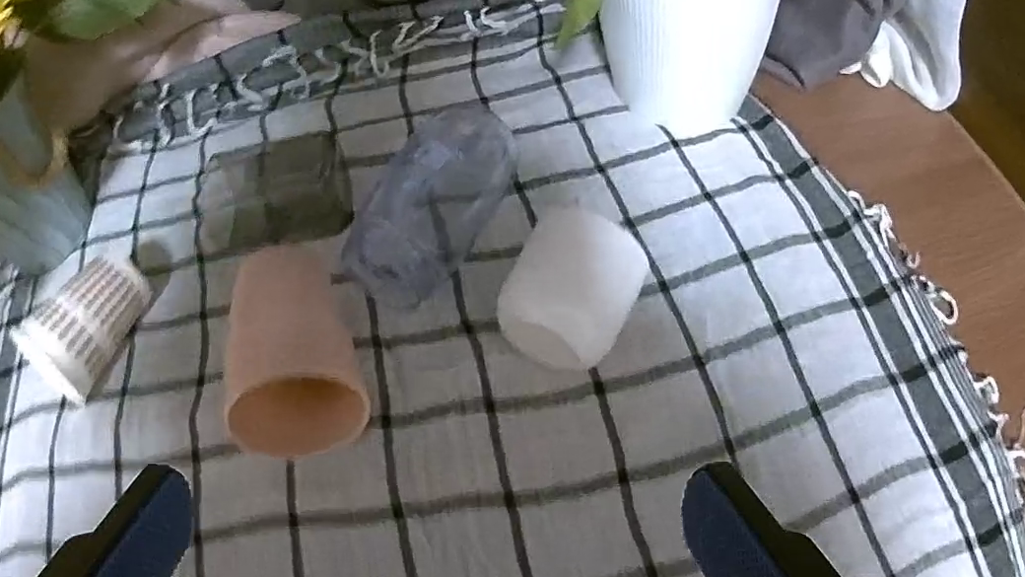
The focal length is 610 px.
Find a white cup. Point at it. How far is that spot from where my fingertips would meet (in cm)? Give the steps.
Where the fingertips would meet: pixel (441, 462), depth ≈ 12.9 cm
White cup: pixel (573, 287), depth ≈ 29.2 cm
Forward = object depth - fingertip depth = 29.2 - 12.9 = 16.3 cm
Right of the fingertips ≈ 6.6 cm
Down from the fingertips ≈ -4.0 cm
Distance = √(forward² + right² + down²) = √(16.3² + 6.6² + (-4.0)²) = 18.0 cm
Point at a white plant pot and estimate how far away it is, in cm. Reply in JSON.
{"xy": [687, 20], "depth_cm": 33.2}
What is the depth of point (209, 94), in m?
0.517
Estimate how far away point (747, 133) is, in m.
0.404
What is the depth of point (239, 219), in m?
0.447
